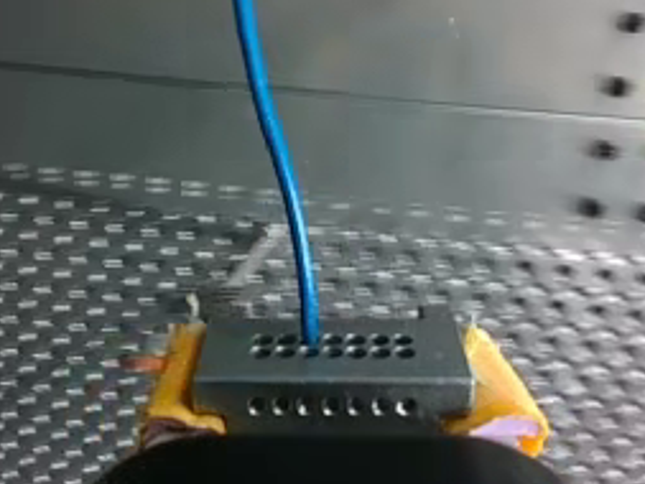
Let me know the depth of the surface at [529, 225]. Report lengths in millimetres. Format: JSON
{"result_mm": 397}
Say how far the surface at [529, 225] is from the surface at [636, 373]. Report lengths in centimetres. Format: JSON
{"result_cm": 10.1}
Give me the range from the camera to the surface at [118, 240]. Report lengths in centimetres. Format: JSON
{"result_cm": 42.2}
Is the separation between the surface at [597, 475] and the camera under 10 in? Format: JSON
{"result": false}
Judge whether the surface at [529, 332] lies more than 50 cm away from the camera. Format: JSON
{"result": false}
